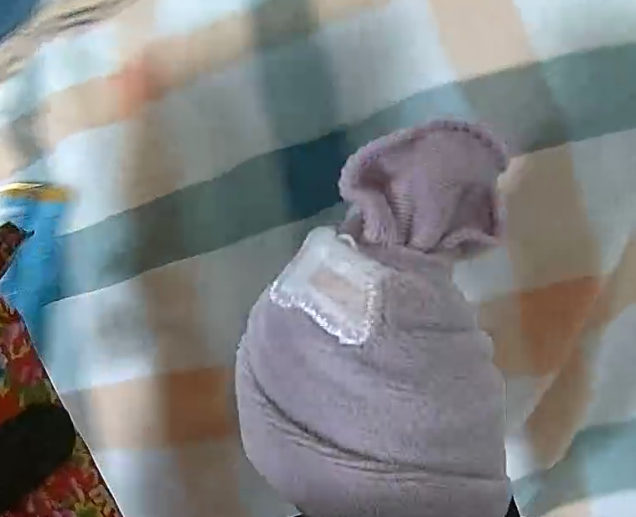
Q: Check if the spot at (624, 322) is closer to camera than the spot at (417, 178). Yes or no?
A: no
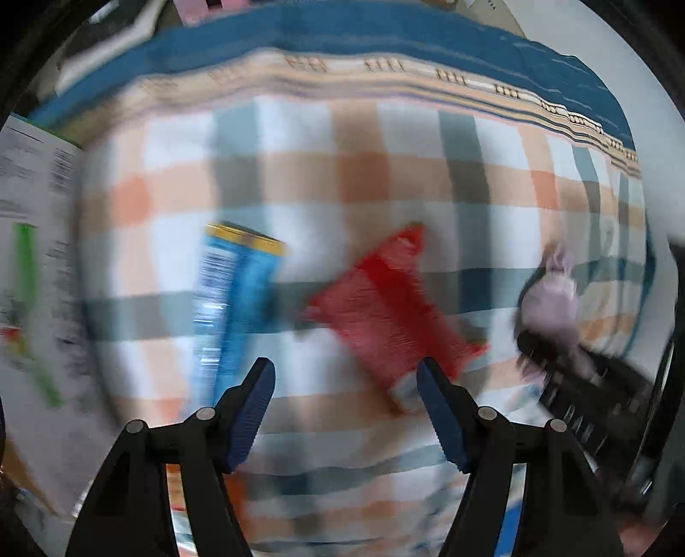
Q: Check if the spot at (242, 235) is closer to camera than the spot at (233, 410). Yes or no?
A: no
